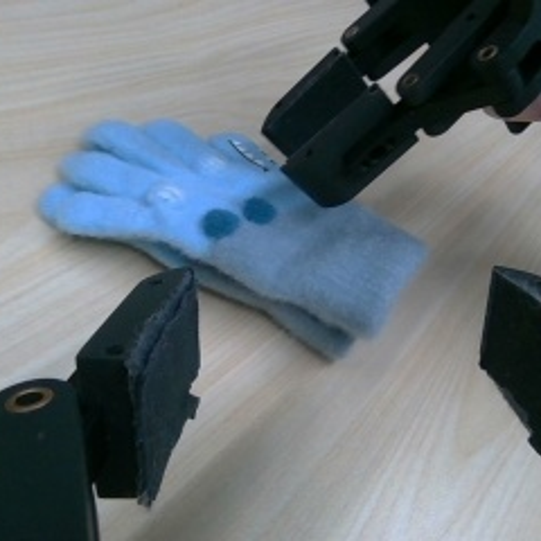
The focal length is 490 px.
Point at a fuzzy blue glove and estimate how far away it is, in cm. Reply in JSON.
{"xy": [185, 197], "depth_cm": 17.5}
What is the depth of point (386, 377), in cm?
18.0
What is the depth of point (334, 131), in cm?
14.3
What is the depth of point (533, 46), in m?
0.117
